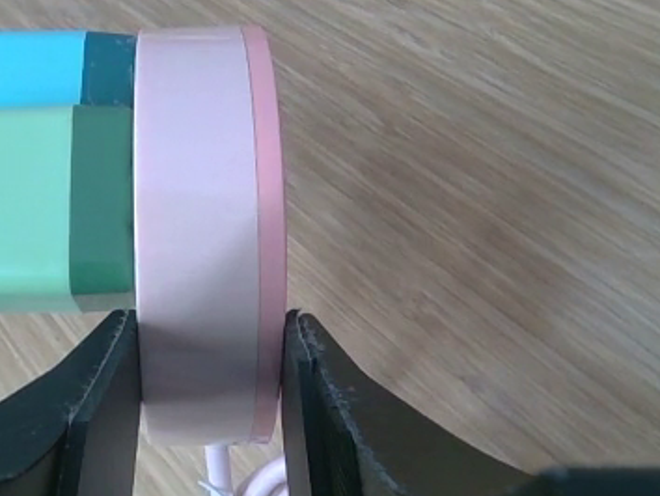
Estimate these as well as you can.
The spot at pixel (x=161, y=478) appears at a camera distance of 31.7 cm.
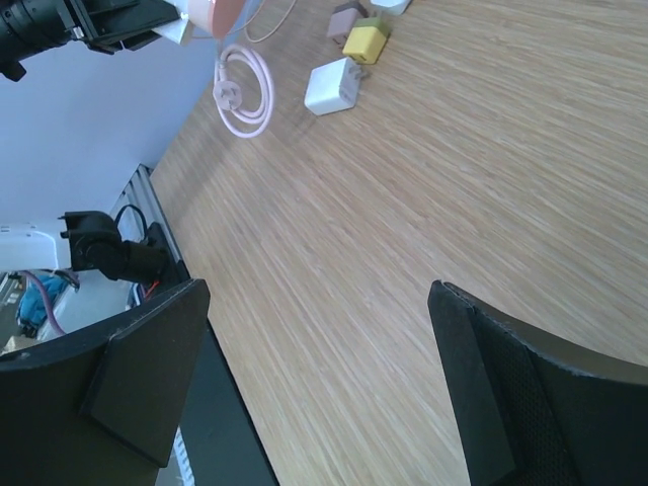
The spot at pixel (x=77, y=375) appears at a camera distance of 7.5 cm.
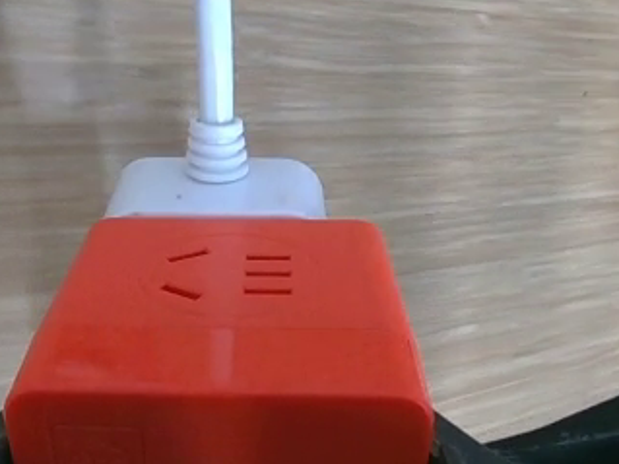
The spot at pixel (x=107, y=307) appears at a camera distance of 11.5 cm.
